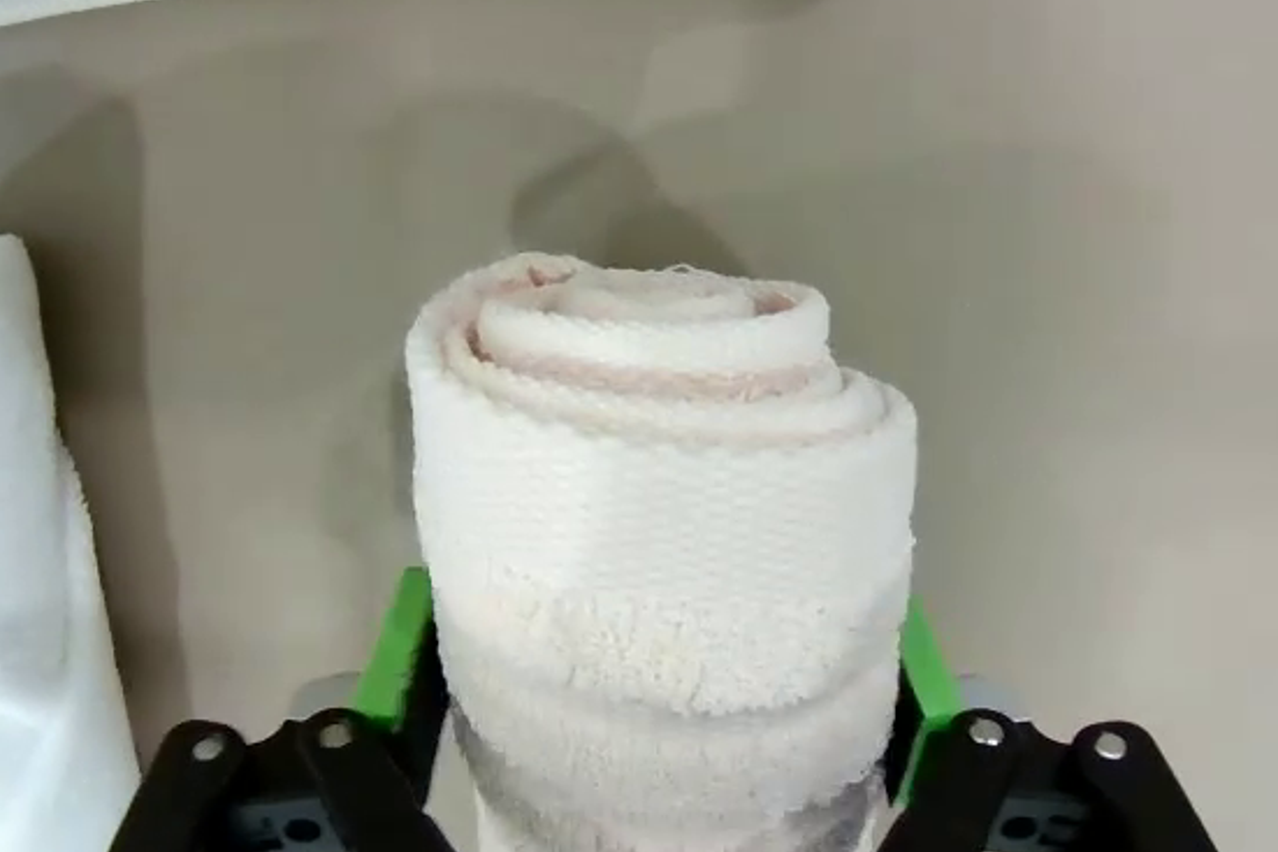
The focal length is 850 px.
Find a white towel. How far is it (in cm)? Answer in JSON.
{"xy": [662, 495], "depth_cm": 8.3}
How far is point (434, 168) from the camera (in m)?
0.14
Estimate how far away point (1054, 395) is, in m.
0.16
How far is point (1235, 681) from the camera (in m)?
0.18
